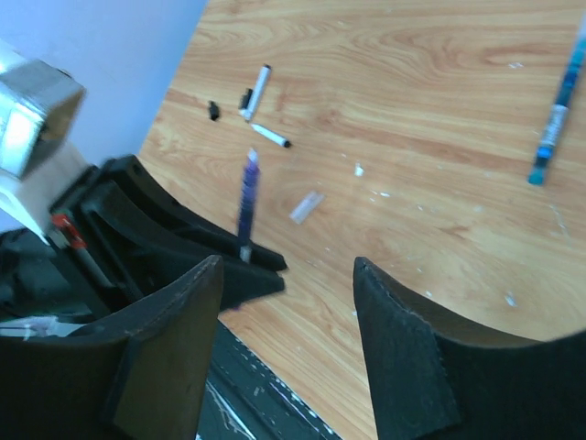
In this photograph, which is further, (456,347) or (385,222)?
(385,222)

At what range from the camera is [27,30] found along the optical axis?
56.0 centimetres

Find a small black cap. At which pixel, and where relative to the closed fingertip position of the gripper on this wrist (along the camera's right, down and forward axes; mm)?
(213,110), offset (-111, -184, 397)

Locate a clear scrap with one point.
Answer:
[307, 207]

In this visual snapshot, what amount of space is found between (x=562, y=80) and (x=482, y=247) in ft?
0.452

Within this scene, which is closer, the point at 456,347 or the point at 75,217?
the point at 456,347

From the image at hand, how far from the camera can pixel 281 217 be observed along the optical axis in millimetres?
415

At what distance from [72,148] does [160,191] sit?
52 mm

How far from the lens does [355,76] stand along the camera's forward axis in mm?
402

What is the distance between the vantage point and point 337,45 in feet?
1.421

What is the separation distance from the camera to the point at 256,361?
0.381 meters

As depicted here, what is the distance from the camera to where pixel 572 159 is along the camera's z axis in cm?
25.6

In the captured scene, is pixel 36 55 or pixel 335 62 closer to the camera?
pixel 335 62

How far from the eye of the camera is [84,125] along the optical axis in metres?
0.657

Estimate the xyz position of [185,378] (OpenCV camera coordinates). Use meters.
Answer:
(-0.029, 0.044, 0.098)

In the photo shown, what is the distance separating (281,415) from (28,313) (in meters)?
0.244

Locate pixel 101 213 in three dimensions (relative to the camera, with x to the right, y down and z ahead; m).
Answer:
(-0.091, -0.002, 0.170)

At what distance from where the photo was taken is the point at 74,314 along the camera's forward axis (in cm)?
21.2

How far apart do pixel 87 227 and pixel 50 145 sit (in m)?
0.042
